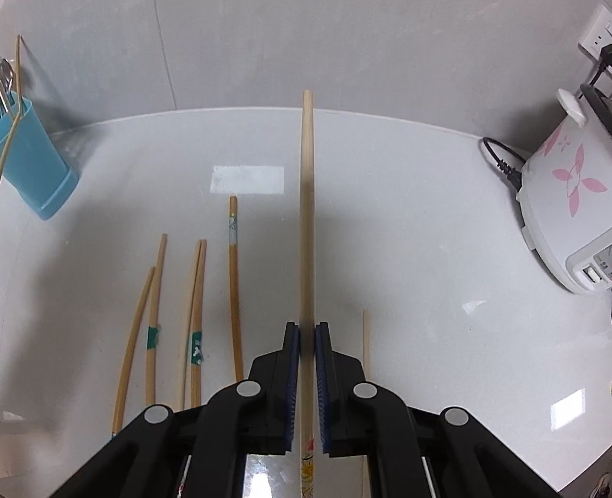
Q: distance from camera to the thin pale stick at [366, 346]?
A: 24.5cm
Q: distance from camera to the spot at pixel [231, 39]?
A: 26.2cm
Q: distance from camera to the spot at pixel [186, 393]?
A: 21.2cm
